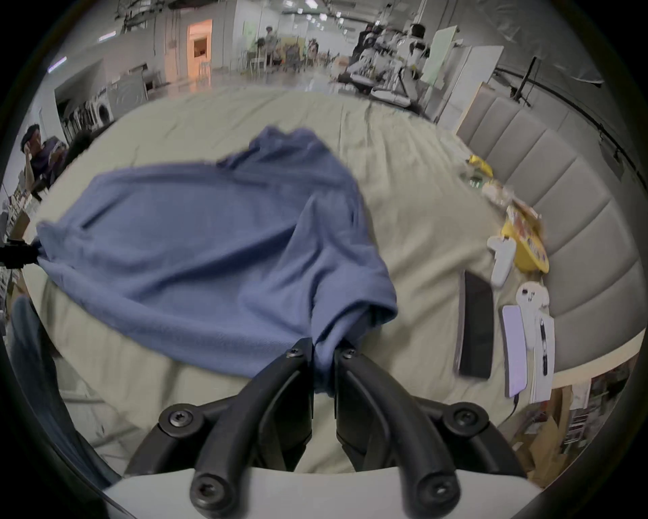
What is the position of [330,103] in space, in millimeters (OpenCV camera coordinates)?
(22, -563, 539)

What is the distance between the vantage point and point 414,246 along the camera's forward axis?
250mm

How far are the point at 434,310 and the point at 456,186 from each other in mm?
350

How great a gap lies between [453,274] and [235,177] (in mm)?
350

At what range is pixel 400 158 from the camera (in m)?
0.376

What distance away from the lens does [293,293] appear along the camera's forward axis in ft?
0.528

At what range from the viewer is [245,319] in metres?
0.155

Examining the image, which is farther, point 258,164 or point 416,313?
point 258,164

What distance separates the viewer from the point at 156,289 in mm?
149

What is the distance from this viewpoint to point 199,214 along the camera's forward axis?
0.675 ft

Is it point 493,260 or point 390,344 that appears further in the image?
point 493,260

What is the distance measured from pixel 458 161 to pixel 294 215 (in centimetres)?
59.3

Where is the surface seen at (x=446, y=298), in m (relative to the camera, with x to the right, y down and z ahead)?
(0.162, 0.051, 0.218)

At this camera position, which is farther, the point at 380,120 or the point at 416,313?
the point at 380,120

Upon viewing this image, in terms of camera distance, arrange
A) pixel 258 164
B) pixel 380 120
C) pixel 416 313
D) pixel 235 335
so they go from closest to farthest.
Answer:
1. pixel 235 335
2. pixel 416 313
3. pixel 258 164
4. pixel 380 120

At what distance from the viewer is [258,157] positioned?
10.42 inches

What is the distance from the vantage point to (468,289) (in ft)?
0.738

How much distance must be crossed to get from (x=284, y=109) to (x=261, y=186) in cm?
39.2

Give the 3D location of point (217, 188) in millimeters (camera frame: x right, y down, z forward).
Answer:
(-151, -101, 231)

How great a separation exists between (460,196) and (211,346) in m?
0.520

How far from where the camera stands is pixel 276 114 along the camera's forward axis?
412 mm

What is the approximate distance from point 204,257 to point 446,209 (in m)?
0.399

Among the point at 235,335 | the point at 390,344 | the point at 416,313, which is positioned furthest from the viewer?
the point at 416,313
